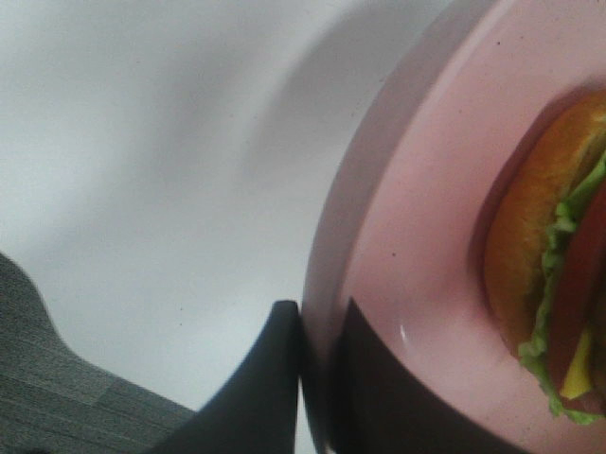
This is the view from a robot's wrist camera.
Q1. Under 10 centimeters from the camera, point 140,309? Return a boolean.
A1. false

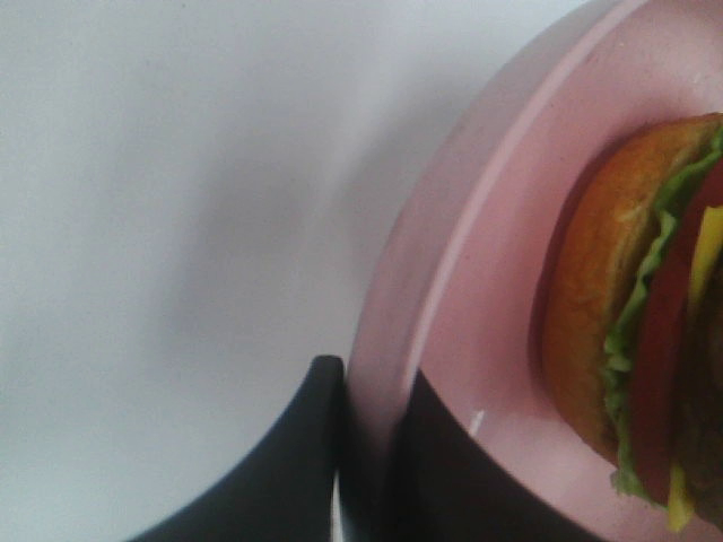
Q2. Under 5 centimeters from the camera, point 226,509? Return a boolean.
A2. false

